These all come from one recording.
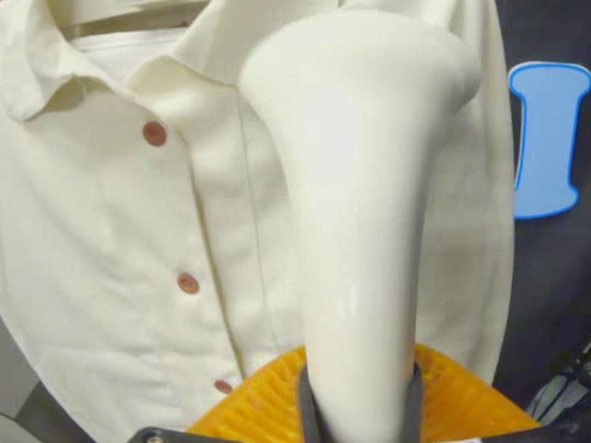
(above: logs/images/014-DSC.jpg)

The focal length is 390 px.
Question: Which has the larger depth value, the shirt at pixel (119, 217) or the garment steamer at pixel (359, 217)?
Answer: shirt

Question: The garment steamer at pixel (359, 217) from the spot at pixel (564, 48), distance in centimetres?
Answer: 61.2

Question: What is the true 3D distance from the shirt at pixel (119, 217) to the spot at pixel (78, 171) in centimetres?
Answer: 4.2

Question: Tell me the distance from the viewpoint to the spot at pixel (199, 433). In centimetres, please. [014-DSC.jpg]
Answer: 8.4

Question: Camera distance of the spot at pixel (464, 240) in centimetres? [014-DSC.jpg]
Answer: 23.2

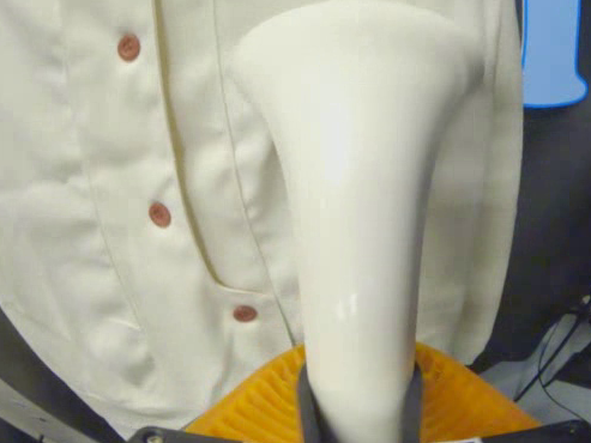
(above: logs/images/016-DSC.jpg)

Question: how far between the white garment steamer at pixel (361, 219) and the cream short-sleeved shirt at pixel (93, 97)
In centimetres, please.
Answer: 17.2

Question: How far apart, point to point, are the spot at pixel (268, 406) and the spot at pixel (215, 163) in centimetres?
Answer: 13.9

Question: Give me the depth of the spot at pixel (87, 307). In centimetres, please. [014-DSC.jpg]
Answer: 25.6

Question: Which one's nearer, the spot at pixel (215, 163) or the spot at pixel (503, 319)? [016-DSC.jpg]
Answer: spot at pixel (215, 163)

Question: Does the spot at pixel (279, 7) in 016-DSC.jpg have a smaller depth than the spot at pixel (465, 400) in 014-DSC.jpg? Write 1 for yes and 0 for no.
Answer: 0

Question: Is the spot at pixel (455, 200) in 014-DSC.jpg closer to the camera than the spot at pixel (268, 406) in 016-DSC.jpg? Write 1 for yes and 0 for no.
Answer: 0

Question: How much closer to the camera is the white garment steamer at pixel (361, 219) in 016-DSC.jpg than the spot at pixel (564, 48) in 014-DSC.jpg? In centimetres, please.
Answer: 35.2

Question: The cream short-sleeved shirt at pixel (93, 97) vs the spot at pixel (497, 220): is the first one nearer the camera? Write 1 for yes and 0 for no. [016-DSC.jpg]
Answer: 1

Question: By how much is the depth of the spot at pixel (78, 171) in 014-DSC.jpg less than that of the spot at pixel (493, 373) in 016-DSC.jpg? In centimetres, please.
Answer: 91.9

